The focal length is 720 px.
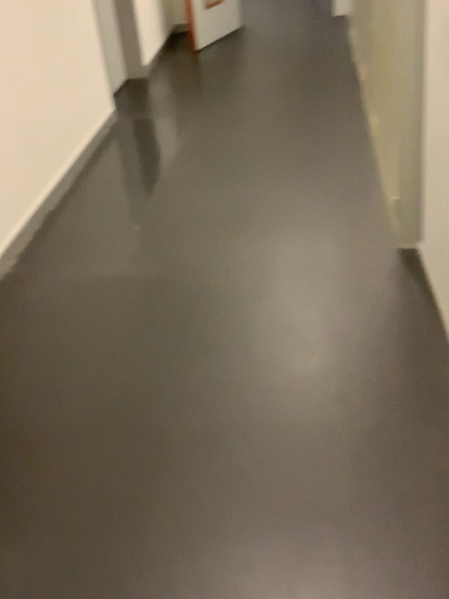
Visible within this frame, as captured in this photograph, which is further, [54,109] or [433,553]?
[54,109]

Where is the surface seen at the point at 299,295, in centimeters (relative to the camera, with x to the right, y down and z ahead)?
(27, -2, 260)

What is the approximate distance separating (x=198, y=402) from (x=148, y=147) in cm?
232

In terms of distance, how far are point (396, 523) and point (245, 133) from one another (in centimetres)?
291

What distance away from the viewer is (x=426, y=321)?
7.83 ft

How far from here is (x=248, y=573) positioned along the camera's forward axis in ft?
5.38

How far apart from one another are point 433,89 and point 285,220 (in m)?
1.27

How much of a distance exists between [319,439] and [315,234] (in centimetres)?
122

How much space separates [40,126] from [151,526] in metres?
2.47

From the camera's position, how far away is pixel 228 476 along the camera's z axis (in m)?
1.89

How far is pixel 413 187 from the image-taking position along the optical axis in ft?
7.82

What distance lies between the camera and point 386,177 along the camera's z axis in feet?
9.35

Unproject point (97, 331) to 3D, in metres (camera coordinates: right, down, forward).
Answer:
(-0.44, 0.11, 2.53)

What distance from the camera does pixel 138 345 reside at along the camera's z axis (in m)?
2.44

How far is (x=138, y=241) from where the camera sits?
311cm

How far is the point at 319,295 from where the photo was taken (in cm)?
259

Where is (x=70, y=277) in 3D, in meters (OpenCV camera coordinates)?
(-0.62, -0.09, 2.89)

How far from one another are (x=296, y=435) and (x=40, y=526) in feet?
2.28

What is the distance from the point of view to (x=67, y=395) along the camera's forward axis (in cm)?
224
